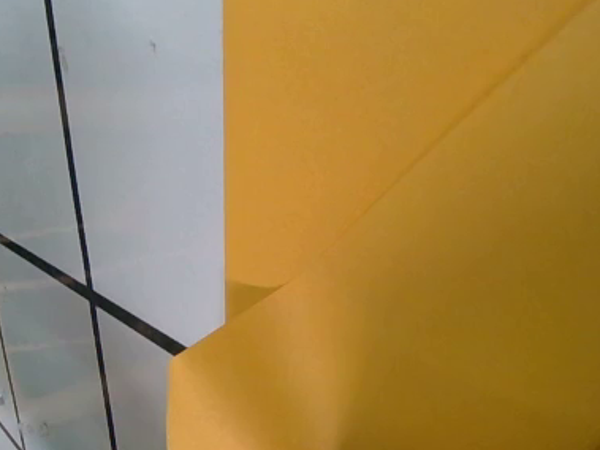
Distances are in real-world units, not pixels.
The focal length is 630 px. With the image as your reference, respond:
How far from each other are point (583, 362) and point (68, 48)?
4.73 inches

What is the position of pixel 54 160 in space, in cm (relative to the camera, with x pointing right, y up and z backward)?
(-6.0, 1.5, -15.8)

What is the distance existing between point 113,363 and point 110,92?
6.8cm

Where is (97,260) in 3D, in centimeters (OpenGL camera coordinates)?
(-4.8, -0.9, -15.0)

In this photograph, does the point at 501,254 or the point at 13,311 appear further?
the point at 13,311

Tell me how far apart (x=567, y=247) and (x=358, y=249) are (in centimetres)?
2.7

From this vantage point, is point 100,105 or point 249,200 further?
point 100,105

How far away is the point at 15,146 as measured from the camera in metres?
0.180

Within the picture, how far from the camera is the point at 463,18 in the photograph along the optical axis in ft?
0.206

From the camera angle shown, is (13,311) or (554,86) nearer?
(554,86)

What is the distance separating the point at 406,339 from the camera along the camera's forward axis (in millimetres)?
76

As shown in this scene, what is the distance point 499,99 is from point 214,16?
0.163ft

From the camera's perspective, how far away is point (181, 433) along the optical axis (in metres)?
0.129

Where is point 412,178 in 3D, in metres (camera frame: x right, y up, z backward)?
(0.013, 0.005, -0.071)

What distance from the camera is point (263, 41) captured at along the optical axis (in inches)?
3.41

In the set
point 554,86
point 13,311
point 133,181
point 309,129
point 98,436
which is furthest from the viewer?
point 13,311

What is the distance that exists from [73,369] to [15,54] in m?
0.087

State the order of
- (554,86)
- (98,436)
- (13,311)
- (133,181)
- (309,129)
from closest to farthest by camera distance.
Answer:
1. (554,86)
2. (309,129)
3. (133,181)
4. (98,436)
5. (13,311)

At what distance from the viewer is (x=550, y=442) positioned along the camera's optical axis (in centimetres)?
6.4

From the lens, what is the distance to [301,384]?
0.093 m

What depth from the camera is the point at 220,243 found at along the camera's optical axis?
0.106m

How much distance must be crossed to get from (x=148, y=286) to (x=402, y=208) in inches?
2.93

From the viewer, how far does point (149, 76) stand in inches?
4.45
